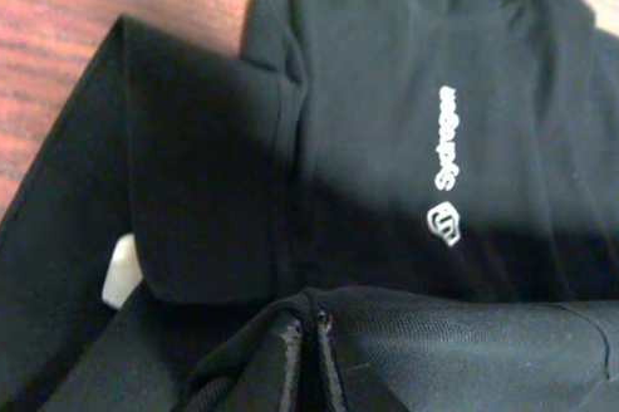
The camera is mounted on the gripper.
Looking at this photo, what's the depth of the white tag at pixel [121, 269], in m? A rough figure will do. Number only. 0.15
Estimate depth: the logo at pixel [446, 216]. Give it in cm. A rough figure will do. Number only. 22
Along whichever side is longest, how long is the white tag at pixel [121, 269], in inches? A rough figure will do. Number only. 1
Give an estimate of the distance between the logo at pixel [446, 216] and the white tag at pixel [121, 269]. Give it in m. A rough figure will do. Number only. 0.16
